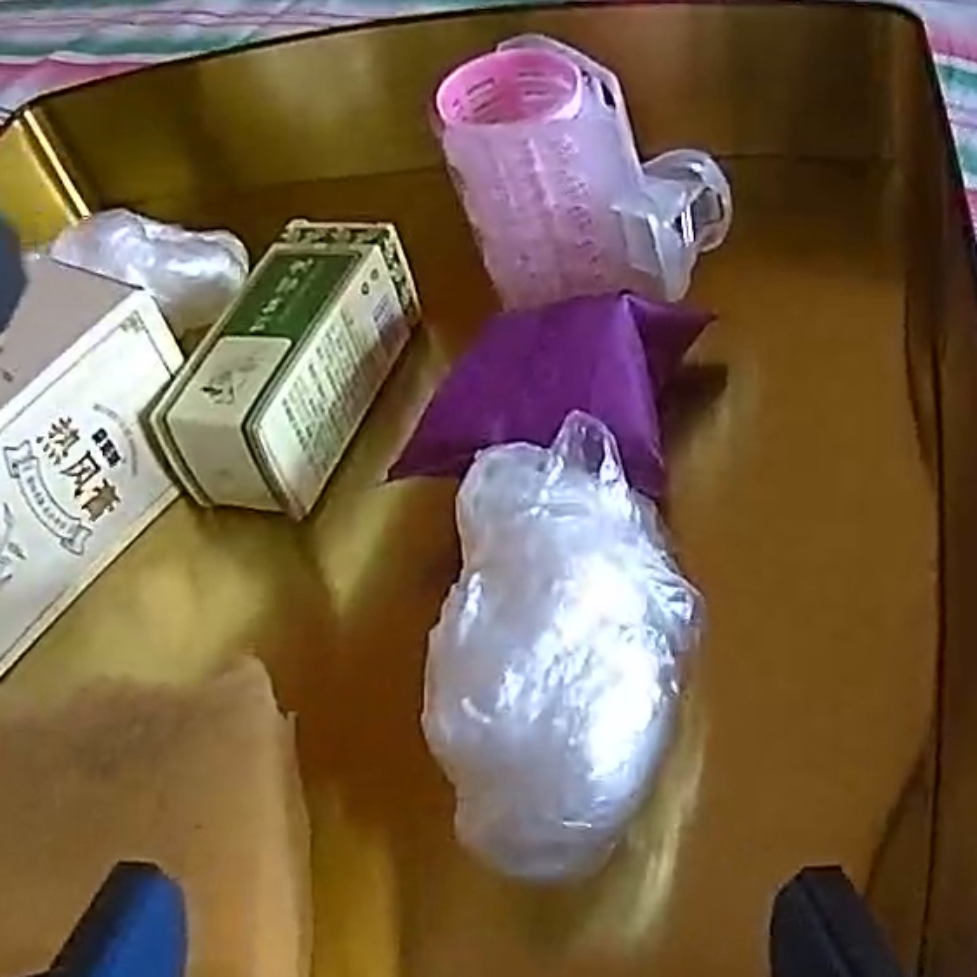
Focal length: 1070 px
Find a purple pouch and give the pixel.
[569, 379]
Find a green box. Give the pixel, then the depth in centimetres.
[291, 379], 22.5 cm
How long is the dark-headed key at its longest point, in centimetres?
dark-headed key not visible
the depth at the pink hair roller, in centimetres?
approximately 21.3 cm
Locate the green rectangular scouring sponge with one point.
no green rectangular scouring sponge visible
